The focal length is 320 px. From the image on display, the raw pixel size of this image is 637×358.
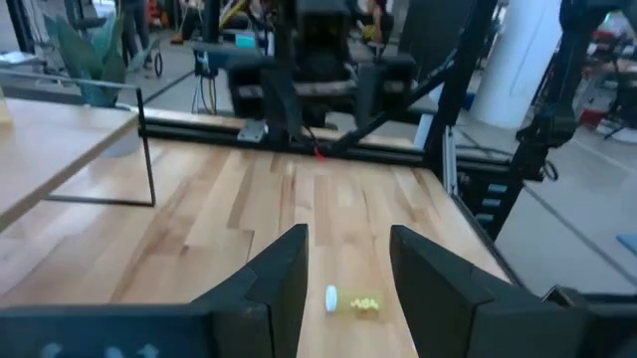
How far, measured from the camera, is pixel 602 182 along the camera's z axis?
9.676 feet

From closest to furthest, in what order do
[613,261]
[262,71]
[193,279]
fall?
[262,71] → [193,279] → [613,261]

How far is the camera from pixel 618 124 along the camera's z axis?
3.94 meters

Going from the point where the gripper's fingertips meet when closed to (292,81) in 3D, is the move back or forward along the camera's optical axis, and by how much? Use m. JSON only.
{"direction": "forward", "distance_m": 0.185}

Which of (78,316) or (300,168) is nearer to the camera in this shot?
(78,316)

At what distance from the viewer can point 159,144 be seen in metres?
0.66

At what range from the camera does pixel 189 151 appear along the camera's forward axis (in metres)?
0.65

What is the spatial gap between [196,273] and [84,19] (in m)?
4.38

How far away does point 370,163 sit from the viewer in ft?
2.35

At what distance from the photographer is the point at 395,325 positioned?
0.35 meters

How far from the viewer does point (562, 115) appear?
2.209 feet

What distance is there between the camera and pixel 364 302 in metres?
0.37

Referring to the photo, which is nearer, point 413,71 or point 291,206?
point 413,71

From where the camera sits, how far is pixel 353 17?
0.29m

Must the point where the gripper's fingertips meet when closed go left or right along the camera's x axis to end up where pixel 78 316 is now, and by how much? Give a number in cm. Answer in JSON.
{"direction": "left", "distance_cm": 3.7}

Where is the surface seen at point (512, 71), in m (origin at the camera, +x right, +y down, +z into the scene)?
(2.104, -1.225, 3.524)

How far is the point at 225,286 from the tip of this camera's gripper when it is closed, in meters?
0.05

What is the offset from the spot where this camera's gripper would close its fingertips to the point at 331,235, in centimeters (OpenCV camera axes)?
(0.6, 6.0, 37.2)

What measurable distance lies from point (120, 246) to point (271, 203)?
0.22m

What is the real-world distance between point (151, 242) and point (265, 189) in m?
0.20

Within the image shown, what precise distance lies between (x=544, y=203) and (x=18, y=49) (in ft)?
16.62

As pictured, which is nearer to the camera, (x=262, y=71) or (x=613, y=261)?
(x=262, y=71)

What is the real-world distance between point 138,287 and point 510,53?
4102 mm

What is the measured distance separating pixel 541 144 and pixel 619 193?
2.98 meters

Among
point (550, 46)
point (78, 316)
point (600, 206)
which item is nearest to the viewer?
point (78, 316)

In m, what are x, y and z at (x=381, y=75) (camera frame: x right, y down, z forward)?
(0.058, -0.102, 0.308)

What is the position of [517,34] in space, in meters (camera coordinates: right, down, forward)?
(2.059, -1.556, 3.357)
